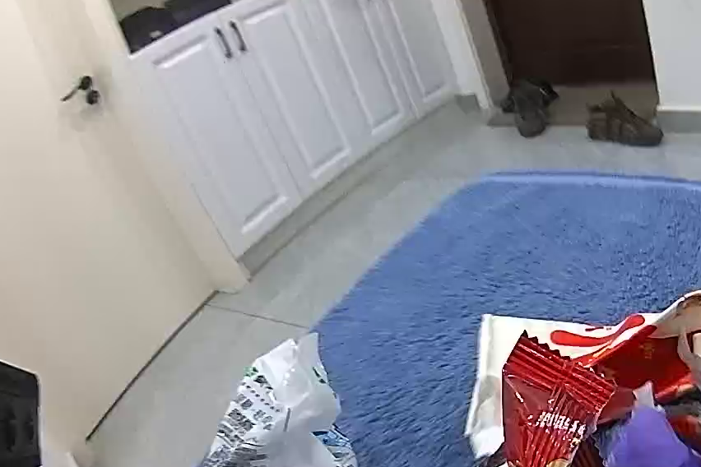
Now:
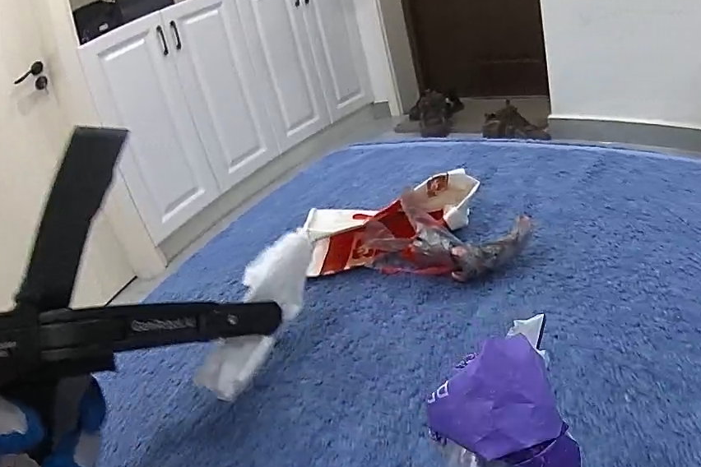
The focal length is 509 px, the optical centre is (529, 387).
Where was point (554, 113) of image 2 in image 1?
[662, 104]
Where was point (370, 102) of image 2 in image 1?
[456, 95]
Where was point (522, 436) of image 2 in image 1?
moved
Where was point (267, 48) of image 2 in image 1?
[341, 44]
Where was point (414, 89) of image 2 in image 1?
[502, 79]
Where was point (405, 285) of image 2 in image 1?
out of view
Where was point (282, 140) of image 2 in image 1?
[366, 139]
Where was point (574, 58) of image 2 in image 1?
[682, 45]
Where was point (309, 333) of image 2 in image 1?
out of view
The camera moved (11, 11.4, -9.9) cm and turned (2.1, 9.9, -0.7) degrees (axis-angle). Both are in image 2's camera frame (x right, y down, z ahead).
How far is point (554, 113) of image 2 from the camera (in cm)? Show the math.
Same point in image 1: (662, 104)
Lens distortion: too large to triangulate
Depth by eye ≈ 172.3 cm
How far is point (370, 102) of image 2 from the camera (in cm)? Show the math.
Same point in image 1: (456, 95)
Lens distortion: too large to triangulate
Depth by eye ≈ 234.3 cm
